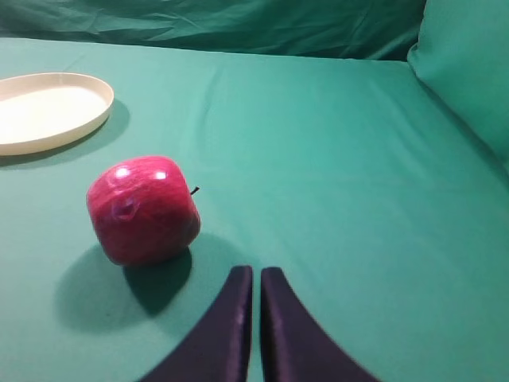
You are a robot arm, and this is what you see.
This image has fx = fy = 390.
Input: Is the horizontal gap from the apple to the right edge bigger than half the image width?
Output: yes
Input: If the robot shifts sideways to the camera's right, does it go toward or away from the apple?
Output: away from
